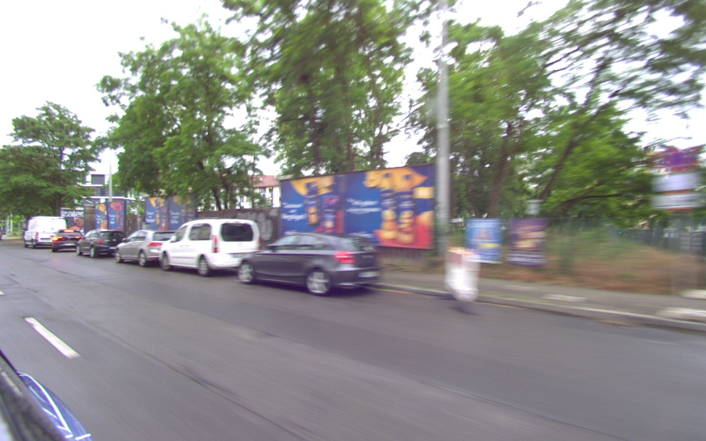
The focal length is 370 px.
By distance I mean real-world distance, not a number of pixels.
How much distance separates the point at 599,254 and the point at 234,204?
19546 millimetres

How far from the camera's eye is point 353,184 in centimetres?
1325

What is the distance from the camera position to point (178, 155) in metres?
18.1

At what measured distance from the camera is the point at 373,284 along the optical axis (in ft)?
27.1

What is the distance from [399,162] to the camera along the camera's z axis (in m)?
30.1

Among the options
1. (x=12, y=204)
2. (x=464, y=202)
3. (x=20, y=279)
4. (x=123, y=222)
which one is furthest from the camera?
(x=12, y=204)

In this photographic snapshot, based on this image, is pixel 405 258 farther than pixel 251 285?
Yes

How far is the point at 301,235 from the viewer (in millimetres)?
15085

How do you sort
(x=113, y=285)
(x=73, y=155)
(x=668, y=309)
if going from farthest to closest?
1. (x=73, y=155)
2. (x=113, y=285)
3. (x=668, y=309)

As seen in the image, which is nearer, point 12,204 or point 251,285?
point 251,285

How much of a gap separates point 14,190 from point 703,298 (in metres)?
53.0

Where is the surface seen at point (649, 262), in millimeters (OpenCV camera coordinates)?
(7178, 990, 9106)

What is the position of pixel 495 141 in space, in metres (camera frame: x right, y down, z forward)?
(9.06, -4.89, 23.84)

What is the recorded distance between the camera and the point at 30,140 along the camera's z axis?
42.4 meters

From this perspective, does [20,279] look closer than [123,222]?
Yes

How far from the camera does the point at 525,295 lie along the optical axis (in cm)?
877

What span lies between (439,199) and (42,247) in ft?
102

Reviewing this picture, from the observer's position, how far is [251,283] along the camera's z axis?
31.5ft

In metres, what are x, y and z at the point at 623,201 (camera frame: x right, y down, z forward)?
(13.53, -0.90, 18.79)

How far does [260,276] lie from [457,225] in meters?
5.66

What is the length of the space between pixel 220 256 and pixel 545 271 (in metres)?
8.91

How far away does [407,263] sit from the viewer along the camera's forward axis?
468 inches

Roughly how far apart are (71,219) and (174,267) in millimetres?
39083
